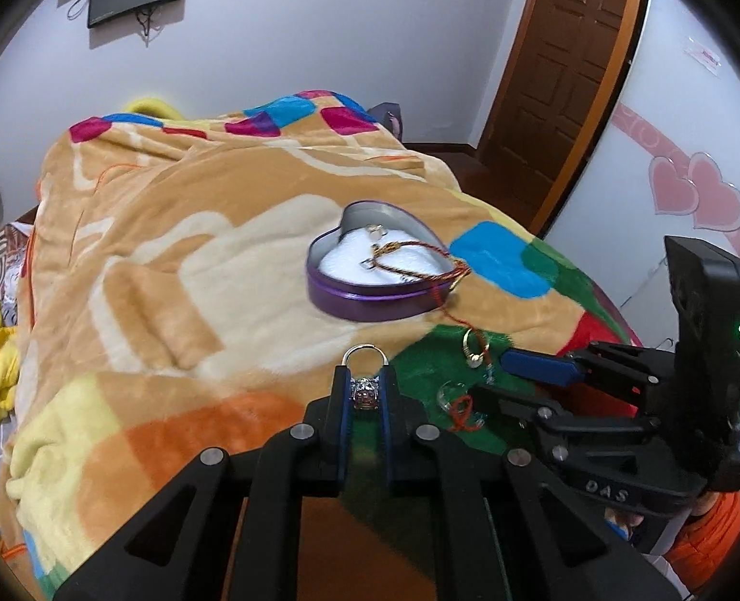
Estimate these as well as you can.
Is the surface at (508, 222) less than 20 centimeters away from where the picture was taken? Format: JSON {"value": false}
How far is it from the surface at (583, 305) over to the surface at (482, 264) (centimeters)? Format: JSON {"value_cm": 11.7}
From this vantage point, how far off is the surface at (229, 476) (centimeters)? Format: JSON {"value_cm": 6.3}
